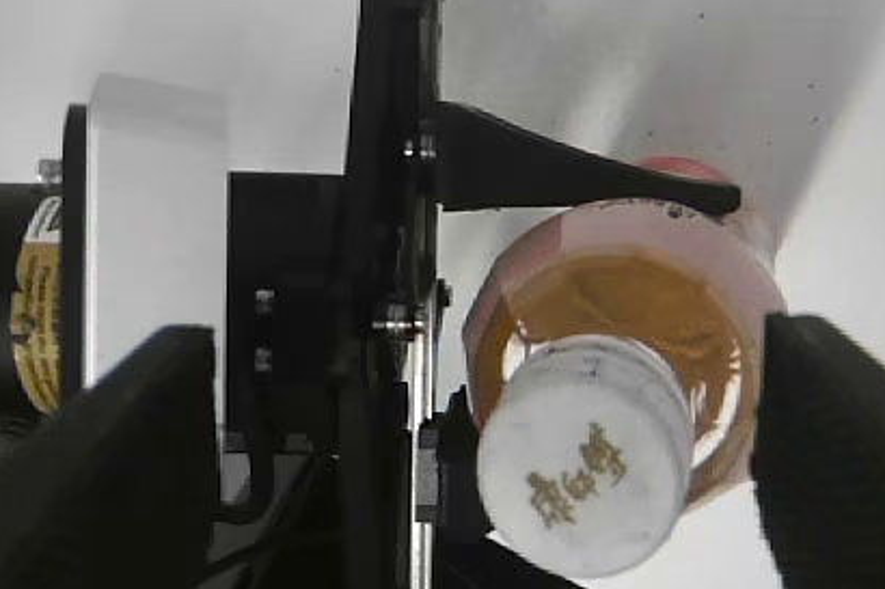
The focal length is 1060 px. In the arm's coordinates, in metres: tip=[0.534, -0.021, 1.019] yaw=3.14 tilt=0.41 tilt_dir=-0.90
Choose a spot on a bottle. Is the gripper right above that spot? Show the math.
Bottle: pixel (637, 432)
Spot straight below the gripper: (535, 340)
Error right in the image ≈ 0.015 m
Error up in the image ≈ -0.009 m
Image right, in the arm's axes = (cos(yaw), sin(yaw)) = (cos(3.14), sin(3.14)) = (-1.000, 0.002)
Image up, in the arm's axes = (-sin(yaw), cos(yaw)) = (-0.002, -1.000)
Move = error right × image right + error up × image up = 0.015 × (-1.000, 0.002) + (-0.009) × (-0.002, -1.000) = (-0.015, 0.009) m
Goal = tip + move = (0.534, -0.021) + (-0.015, 0.009) = (0.519, -0.012) m
Length of the move = √((-0.015)² + 0.009²) = 0.017 m
Lined up (within 0.02 m)? 0.017 < 0.02, so yes
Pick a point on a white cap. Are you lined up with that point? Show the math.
White cap: pixel (586, 451)
Spot straight below the gripper: (535, 340)
Error right in the image ≈ 0.008 m
Error up in the image ≈ -0.011 m
Image right, in the arm's axes = (cos(yaw), sin(yaw)) = (cos(3.14), sin(3.14)) = (-1.000, 0.002)
Image up, in the arm's axes = (-sin(yaw), cos(yaw)) = (-0.002, -1.000)
Move = error right × image right + error up × image up = 0.008 × (-1.000, 0.002) + (-0.011) × (-0.002, -1.000) = (-0.008, 0.011) m
Goal = tip + move = (0.534, -0.021) + (-0.008, 0.011) = (0.526, -0.010) m
Length of the move = √((-0.008)² + 0.011²) = 0.014 m
Lined up (within 0.02 m)? 0.014 < 0.02, so yes
